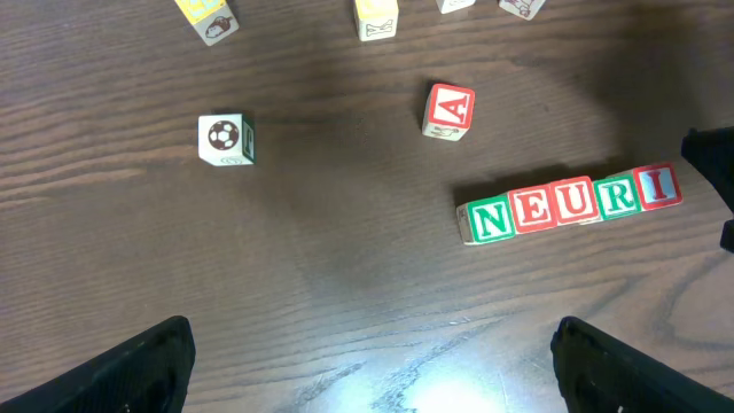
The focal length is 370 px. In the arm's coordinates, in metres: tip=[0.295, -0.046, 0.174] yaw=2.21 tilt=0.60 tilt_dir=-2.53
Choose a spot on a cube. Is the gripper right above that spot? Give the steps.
Cube: at (225, 131)
Where the gripper would land: (362, 289)
Offset right in the picture ~ -0.095 m
Offset up in the picture ~ 0.108 m
Picture right, in the arm's axes = (cos(yaw), sin(yaw)) = (cos(2.21), sin(2.21)) = (-0.597, 0.803)
Picture up, in the arm's axes = (-sin(yaw), cos(yaw)) = (-0.803, -0.597)
Move = offset right * picture right + offset up * picture up = -0.095 * (-0.597, 0.803) + 0.108 * (-0.803, -0.597) = (-0.030, -0.141) m
Goal = tip + move = (0.295, -0.046) + (-0.030, -0.141) = (0.265, -0.187) m
Length of the move = sqrt((-0.030)**2 + (-0.141)**2) = 0.144 m
Lined up (within 0.02 m)? 0.144 >= 0.02, so no
